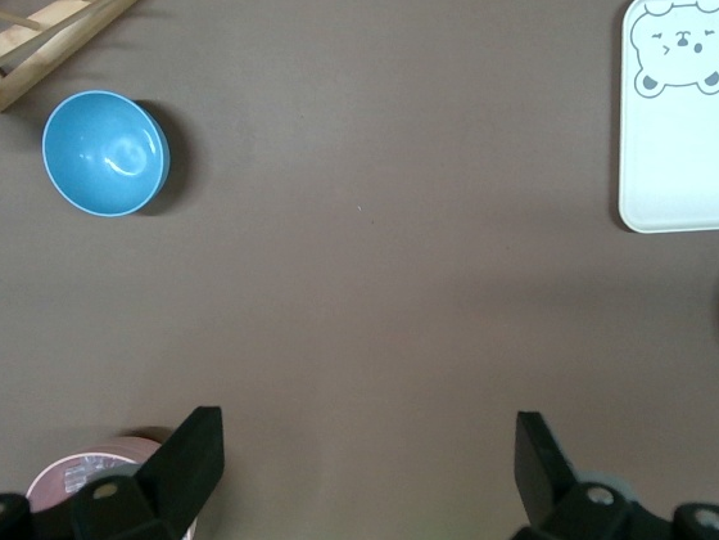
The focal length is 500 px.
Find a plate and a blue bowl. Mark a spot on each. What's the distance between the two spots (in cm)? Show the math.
Plate: pixel (715, 57), depth ≈ 55.5 cm
Blue bowl: pixel (105, 151), depth ≈ 57.6 cm
Difference across the image ≈ 70.6 cm
Depth difference = 57.6 - 55.5 = 2.1 cm
Total distance = √(difference across the image² + depth difference²) = √(70.6² + 2.1²) = 70.6 cm
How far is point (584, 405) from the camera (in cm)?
63.3
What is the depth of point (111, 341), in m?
0.634
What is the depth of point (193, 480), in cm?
13.0
